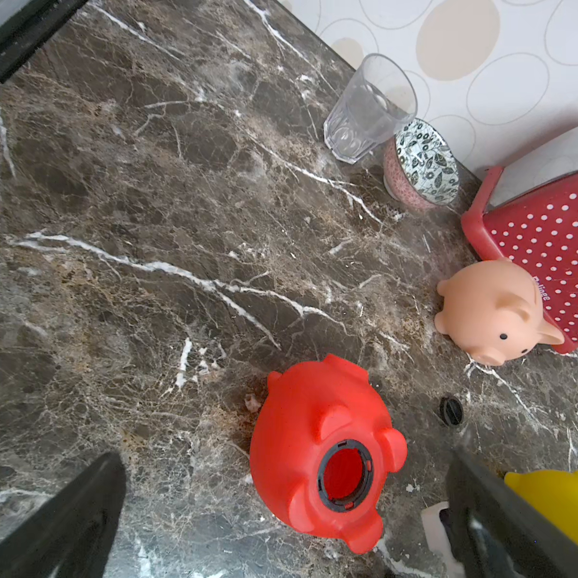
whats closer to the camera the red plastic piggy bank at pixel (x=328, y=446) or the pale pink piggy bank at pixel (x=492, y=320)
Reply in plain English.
Of the pale pink piggy bank at pixel (x=492, y=320) and the red plastic piggy bank at pixel (x=328, y=446), the one nearer the lens is the red plastic piggy bank.
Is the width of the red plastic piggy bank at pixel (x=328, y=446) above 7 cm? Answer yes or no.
Yes
